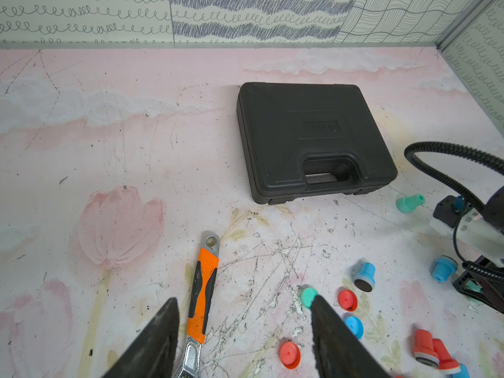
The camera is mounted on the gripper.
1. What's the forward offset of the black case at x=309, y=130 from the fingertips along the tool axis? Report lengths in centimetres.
27.8 cm
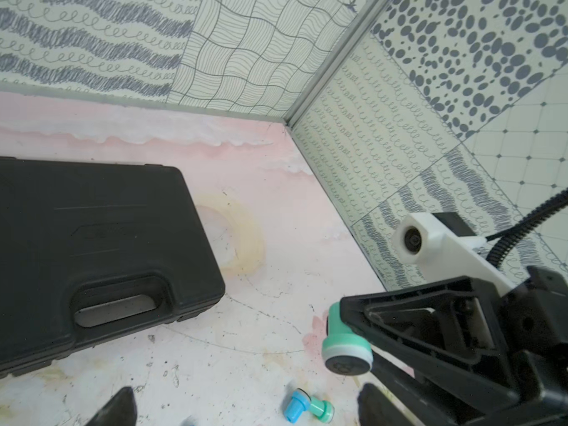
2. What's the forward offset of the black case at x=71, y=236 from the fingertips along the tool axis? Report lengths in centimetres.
18.2 cm
